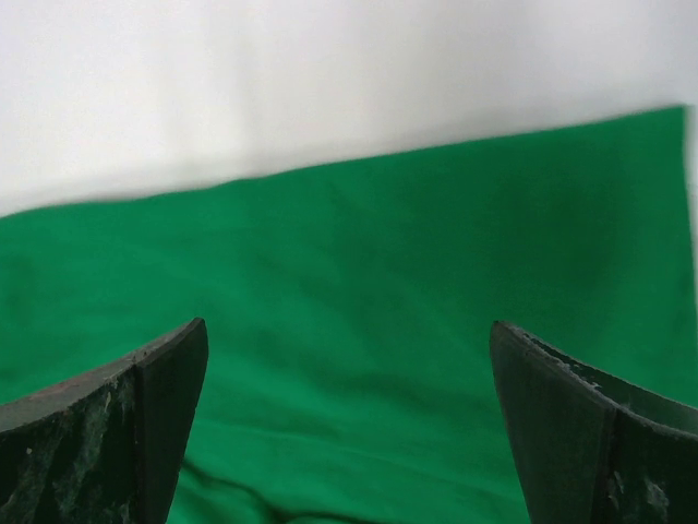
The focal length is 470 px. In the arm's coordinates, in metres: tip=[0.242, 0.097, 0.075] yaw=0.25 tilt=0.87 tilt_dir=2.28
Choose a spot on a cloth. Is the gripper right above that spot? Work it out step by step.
Cloth: pixel (348, 266)
Spot straight below the gripper: (415, 298)
Error right in the image ≈ -0.032 m
Error up in the image ≈ 0.011 m
Image right, in the arm's axes = (cos(yaw), sin(yaw)) = (cos(0.25), sin(0.25)) = (0.969, 0.247)
Image up, in the arm's axes = (-sin(yaw), cos(yaw)) = (-0.247, 0.969)
Move = error right × image right + error up × image up = -0.032 × (0.969, 0.247) + 0.011 × (-0.247, 0.969) = (-0.034, 0.003) m
Goal = tip + move = (0.242, 0.097) + (-0.034, 0.003) = (0.208, 0.100) m
Length of the move = √((-0.034)² + 0.003²) = 0.034 m
Lined up (within 0.02 m)? 0.034 ≥ 0.02, so no
